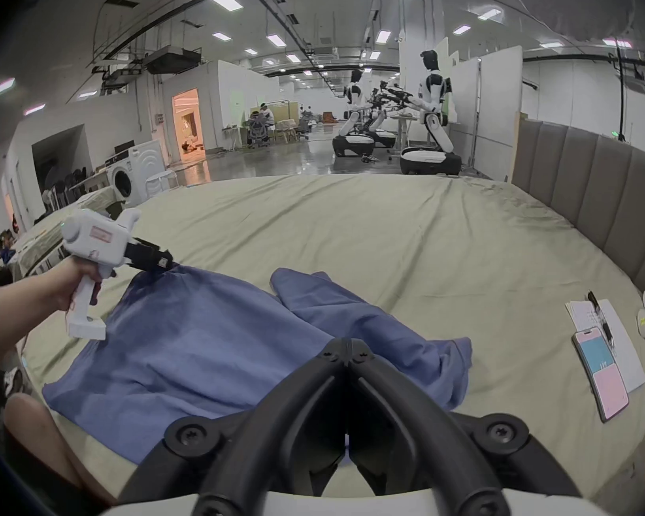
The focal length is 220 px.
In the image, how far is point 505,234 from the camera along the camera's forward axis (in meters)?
0.44

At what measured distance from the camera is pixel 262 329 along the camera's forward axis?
0.870 ft

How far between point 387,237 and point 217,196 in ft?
2.32

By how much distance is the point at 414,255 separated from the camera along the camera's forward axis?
1.356 ft

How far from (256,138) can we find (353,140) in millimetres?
3957

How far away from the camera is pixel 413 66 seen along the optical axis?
3967mm

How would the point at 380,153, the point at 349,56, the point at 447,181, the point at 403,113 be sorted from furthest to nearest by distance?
1. the point at 349,56
2. the point at 380,153
3. the point at 403,113
4. the point at 447,181

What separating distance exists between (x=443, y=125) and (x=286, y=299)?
2.68 m

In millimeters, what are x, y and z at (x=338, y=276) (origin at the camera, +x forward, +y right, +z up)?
(381, 26, -31)

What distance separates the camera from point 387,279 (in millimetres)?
362

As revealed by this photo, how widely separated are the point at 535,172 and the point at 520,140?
0.20 m

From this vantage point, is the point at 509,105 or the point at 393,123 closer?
the point at 509,105

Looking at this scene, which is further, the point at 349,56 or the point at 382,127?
the point at 349,56

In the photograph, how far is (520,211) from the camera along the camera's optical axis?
55.1 cm

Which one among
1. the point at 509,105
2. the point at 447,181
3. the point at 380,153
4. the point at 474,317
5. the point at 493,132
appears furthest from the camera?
the point at 380,153

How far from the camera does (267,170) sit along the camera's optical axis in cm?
365.1

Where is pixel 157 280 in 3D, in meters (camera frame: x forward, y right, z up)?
(0.364, -0.322, -0.046)

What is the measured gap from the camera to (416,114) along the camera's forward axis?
2.98 m

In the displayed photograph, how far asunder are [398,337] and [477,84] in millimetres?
3688

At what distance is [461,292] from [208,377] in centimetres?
38.3

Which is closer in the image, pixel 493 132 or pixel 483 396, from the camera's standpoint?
pixel 483 396

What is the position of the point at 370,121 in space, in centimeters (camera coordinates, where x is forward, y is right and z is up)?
(439.2, 104.4, 309.9)

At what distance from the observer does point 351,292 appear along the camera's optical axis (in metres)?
0.32
